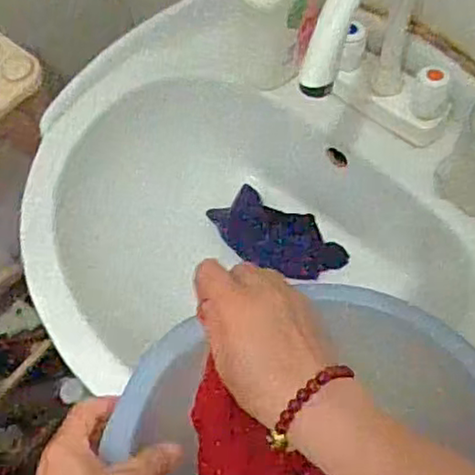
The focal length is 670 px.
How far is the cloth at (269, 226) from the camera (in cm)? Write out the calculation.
Edge pixels: (209, 208), (338, 269)
Real size ≈ 16.8 cm
Size in pixels = sqrt((338 - 209)^2 + (269 - 208)^2) = 143 px
Depth = focal length * real size / size in pixels = 670 * 16.8 / 143 = 78.7 cm
